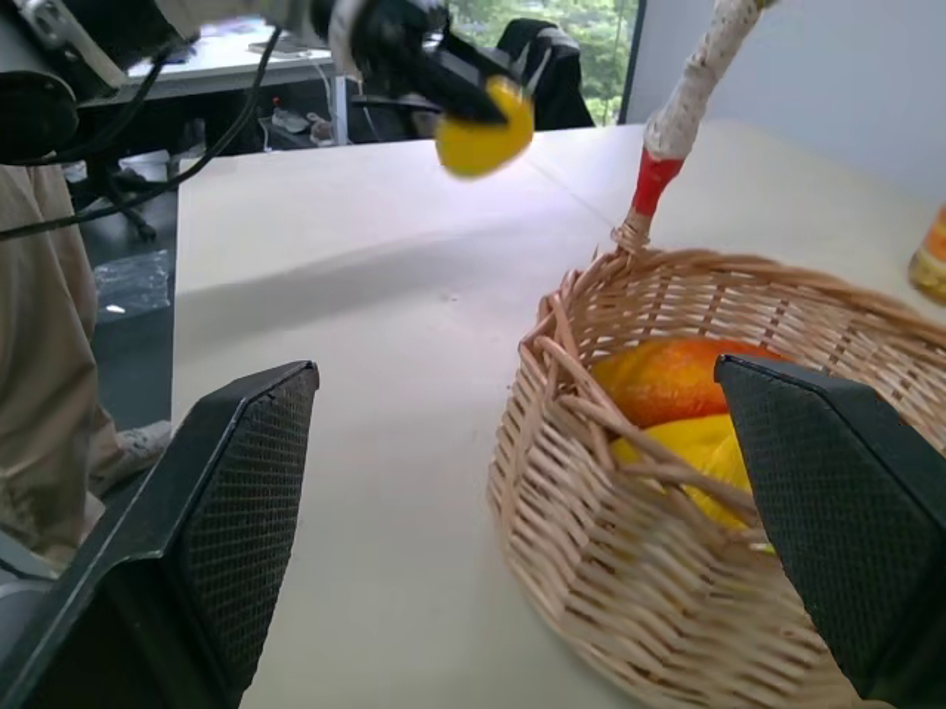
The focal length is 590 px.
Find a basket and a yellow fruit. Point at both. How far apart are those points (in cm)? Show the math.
Basket: pixel (674, 601), depth ≈ 17.3 cm
Yellow fruit: pixel (507, 141), depth ≈ 33.0 cm
Difference across the image ≈ 19.9 cm
Depth difference = 33.0 - 17.3 = 15.7 cm
Total distance = √(difference across the image² + depth difference²) = √(19.9² + 15.7²) = 25.3 cm
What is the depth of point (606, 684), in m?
0.215
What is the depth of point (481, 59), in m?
0.335
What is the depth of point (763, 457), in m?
0.088
